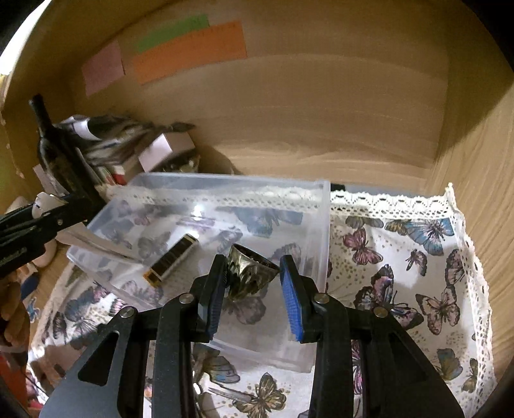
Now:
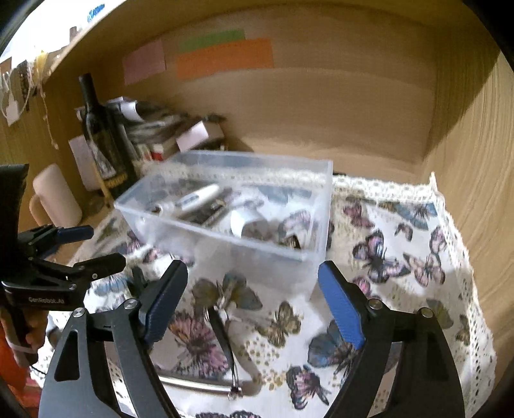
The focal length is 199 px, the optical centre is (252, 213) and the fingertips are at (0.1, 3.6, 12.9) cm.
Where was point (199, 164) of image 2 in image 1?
[164, 187]
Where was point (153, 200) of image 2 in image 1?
[118, 232]
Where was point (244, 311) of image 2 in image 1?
[219, 384]
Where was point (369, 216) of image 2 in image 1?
[375, 245]
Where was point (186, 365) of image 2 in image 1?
out of view
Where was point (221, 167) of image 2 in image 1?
[190, 189]
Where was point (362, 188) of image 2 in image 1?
[366, 205]
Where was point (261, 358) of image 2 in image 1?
out of view
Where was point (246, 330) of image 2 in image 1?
[223, 405]
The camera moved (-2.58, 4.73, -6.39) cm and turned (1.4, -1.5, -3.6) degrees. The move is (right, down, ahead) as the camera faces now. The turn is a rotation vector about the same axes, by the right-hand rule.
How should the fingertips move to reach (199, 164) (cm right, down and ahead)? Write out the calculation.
Match in image 1: (164, 187)
Lens distortion: too large to triangulate
Depth by eye ≈ 33.9 cm
Right of the camera ≈ -9.5 cm
Down from the camera ≈ -8.7 cm
From the fingertips = (right, down, depth) − fingertips = (-9.5, -8.7, 33.9) − (0.1, 3.6, 12.9) = (-9.6, -12.3, 21.0) cm
If I closed now, would that point be between the fingertips? no
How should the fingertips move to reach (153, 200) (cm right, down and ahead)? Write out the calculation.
Match in image 1: (118, 232)
Lens distortion: too large to triangulate
Depth by eye ≈ 28.2 cm
Right of the camera ≈ -15.5 cm
Down from the camera ≈ -2.0 cm
From the fingertips = (right, down, depth) − fingertips = (-15.5, -2.0, 28.2) − (0.1, 3.6, 12.9) = (-15.6, -5.6, 15.3) cm
If I closed now, would that point be between the fingertips? no
